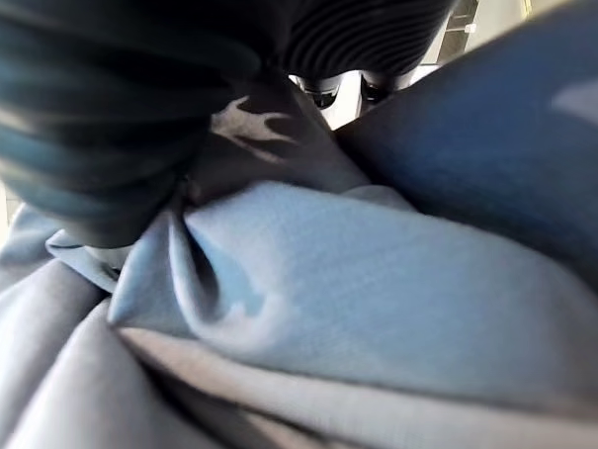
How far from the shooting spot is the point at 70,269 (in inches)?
3.10

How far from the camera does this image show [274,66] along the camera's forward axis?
0.091 metres

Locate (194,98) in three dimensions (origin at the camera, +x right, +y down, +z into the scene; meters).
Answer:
(-0.020, -0.024, 0.060)

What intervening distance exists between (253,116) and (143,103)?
0.127 feet

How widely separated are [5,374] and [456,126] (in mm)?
117

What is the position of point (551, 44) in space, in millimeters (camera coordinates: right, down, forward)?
(44, -31, 58)

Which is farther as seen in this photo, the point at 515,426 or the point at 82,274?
the point at 82,274

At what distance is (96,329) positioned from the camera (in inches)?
2.37

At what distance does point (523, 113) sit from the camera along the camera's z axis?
0.072 meters

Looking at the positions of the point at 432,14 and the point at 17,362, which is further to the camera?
the point at 432,14

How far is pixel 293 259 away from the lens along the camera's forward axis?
63 mm

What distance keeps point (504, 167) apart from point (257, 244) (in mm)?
61

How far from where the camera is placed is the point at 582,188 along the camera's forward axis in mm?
66

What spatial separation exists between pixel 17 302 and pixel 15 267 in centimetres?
1.8

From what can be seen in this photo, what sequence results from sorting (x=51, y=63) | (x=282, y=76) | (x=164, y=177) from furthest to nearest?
(x=282, y=76), (x=164, y=177), (x=51, y=63)

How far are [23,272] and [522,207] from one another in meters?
0.131

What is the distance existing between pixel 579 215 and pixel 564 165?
0.011 meters

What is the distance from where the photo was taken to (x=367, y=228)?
6.5 centimetres

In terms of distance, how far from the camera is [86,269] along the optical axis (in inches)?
2.98

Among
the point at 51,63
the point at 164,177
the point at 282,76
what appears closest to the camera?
the point at 51,63

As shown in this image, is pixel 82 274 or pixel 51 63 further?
pixel 82 274

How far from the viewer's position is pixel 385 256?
6.1 cm

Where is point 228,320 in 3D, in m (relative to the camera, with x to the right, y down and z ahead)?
(-0.014, 0.019, 0.060)
